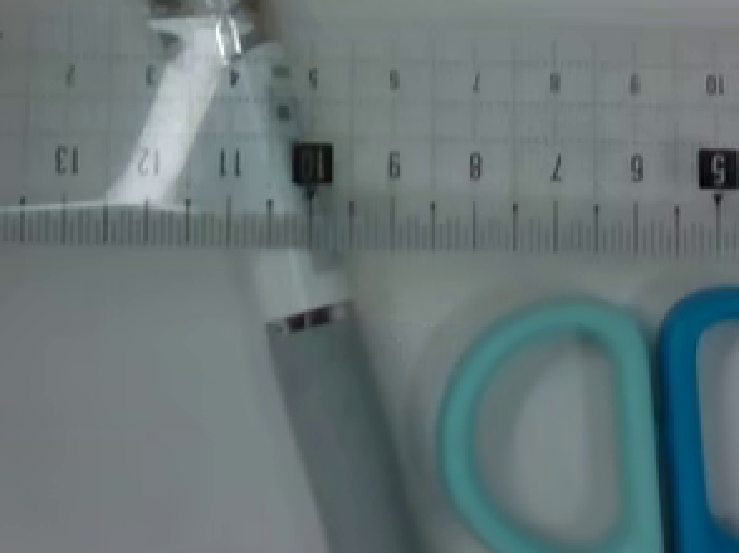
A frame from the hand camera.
1. Find the distance between the ruler @ (503, 172) and the camera.
19.3 centimetres
2. What is the Euclidean distance between the ruler @ (503, 172) and the spot at pixel (674, 212)?
2.2 centimetres
3. what is distance of the spot at pixel (33, 56) to the camera
19.5 centimetres
4. What is the distance between the camera and the spot at pixel (302, 463)?
19.2 centimetres
5. From where this photo was taken, how far away is the spot at pixel (674, 212)?
19.3 centimetres
6. Tell me how far into the scene the spot at pixel (519, 235) sits, measured from the camera.
19.2 centimetres
